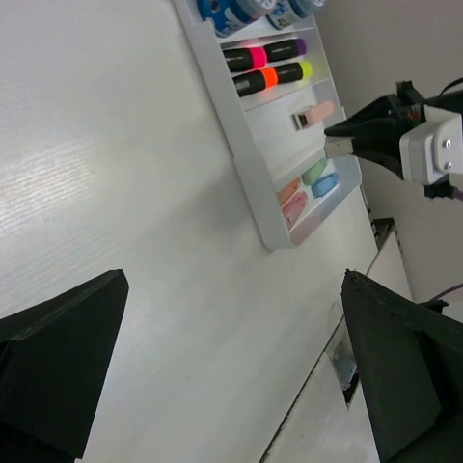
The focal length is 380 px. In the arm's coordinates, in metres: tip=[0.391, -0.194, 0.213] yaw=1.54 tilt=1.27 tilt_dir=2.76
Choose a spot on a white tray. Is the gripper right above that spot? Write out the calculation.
White tray: at (273, 153)
Going straight down, the gripper lands at: (38, 302)
Gap right in the image ≈ 0.281 m
Gap up in the image ≈ 0.214 m
Image right, in the arm's axes = (cos(yaw), sin(yaw)) = (cos(1.54), sin(1.54)) = (0.031, 1.000)
Image up, in the arm's axes = (-sin(yaw), cos(yaw)) = (-1.000, 0.031)
Move = gap right × image right + gap up × image up = 0.281 × (0.031, 1.000) + 0.214 × (-1.000, 0.031) = (-0.205, 0.288) m
New position = tip + move = (0.391, -0.194) + (-0.205, 0.288) = (0.186, 0.094) m
Length of the move = √((-0.205)² + 0.288²) = 0.354 m
Lined up (within 0.02 m)? 0.354 ≥ 0.02, so no
